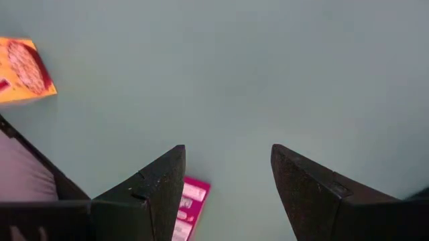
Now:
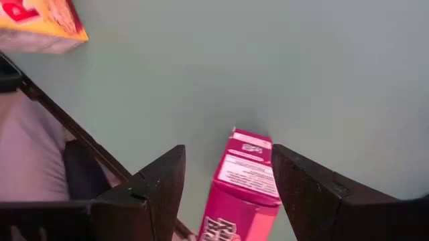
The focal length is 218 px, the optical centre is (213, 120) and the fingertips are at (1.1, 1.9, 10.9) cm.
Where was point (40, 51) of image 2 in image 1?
[13, 105]
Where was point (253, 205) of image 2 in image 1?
out of view
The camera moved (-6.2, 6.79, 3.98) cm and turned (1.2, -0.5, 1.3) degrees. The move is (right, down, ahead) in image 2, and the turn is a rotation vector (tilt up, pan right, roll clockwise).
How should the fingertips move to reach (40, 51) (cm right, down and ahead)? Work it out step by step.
In image 1: (13, 105)
Lens distortion: small
With the camera's turn undone = (13, 105) rotated by (-1.2, 0.5, -1.3) degrees = (16, 114)
Parallax in y = 114 − 51 = 63 px
Pixels from centre = 114 − 120 = -6 px
Depth = (focal length × move down − pixels from centre × move ahead) / parallax = (218 × 6.79 − (-6) × 3.98) / 63 = (1480.22 − (-23.88)) / 63 = 1504.1 / 63 = 23.9 cm
Right of the camera ≈ -19.2 cm
Down from the camera ≈ -7.6 cm
From the fingertips = (right, down, depth) − fingertips = (-19.2, -7.6, 23.9) − (1.1, 1.9, 10.9) = (-20.3, -9.5, 13.0) cm
Is that point where the fingertips would close? no
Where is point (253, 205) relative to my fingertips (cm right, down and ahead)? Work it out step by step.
In image 1: out of view, so can't triangulate
Estimated depth ≈ 12.4 cm
Right of the camera = (x − centre x) × depth / focal length = (253 − 213) × 12.4 / 218 = 2.3 cm
Down from the camera = (y − centre y) × depth / focal length = (205 − 120) × 12.4 / 218 = 4.8 cm
From the fingertips = (right, down, depth) − fingertips = (2.3, 4.8, 12.4) − (1.1, 1.9, 10.9) = (1.2, 2.9, 1.5) cm
Is that point where the fingertips would close? no
